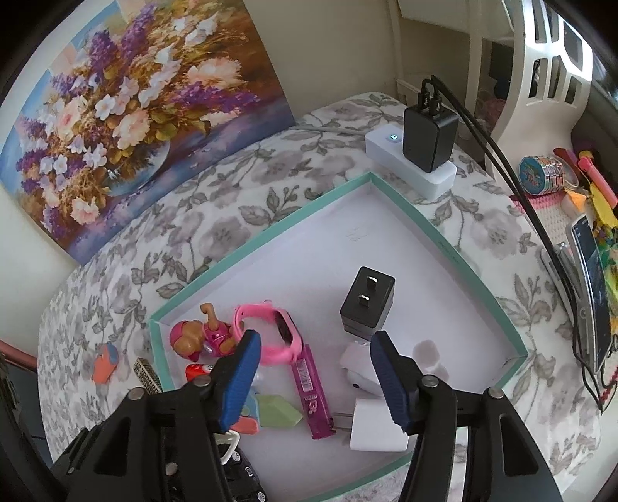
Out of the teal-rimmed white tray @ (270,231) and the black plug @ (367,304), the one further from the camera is the teal-rimmed white tray.
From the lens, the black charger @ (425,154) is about 195 millimetres away.
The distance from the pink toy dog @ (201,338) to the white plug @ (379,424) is 164 millimetres.
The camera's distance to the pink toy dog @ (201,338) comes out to 192 millimetres.
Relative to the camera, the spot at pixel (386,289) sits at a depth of 150 millimetres.
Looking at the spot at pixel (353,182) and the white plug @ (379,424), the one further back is the spot at pixel (353,182).
